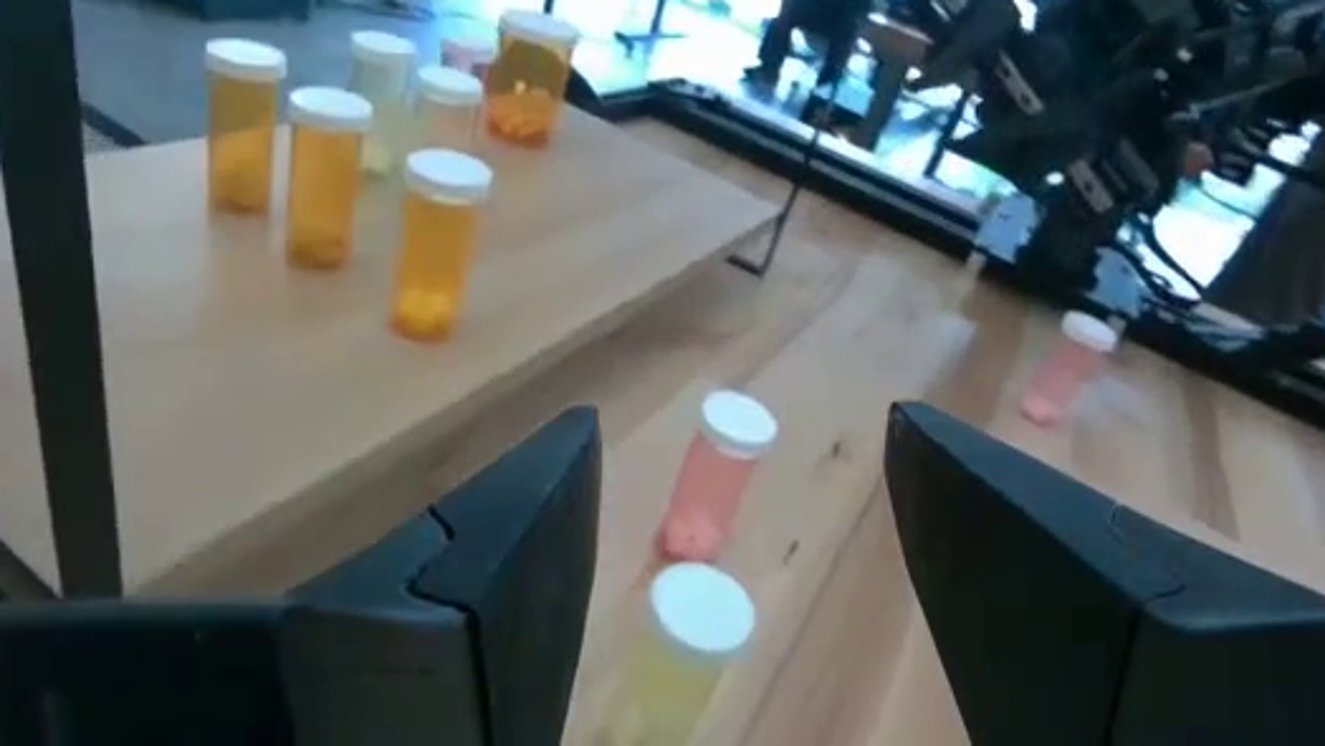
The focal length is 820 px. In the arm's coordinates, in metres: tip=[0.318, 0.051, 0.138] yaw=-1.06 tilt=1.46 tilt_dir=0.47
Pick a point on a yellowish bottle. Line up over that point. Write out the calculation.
Yellowish bottle: pixel (699, 618)
Spot straight below the gripper: below the picture
Offset right in the picture ≈ 0.024 m
Offset up in the picture ≈ 0.049 m
Picture right, in the arm's axes = (cos(yaw), sin(yaw)) = (cos(-1.06), sin(-1.06)) = (0.489, -0.872)
Picture up, in the arm's axes = (-sin(yaw), cos(yaw)) = (0.872, 0.489)
Move = offset right × picture right + offset up × picture up = 0.024 × (0.489, -0.872) + 0.049 × (0.872, 0.489) = (0.054, 0.003) m
Target = tip + move = (0.318, 0.051) + (0.054, 0.003) = (0.372, 0.054) m
Length of the move = √(0.054² + 0.003²) = 0.054 m
Lined up to begin with (within 0.02 m)? 0.054 ≥ 0.02, so no
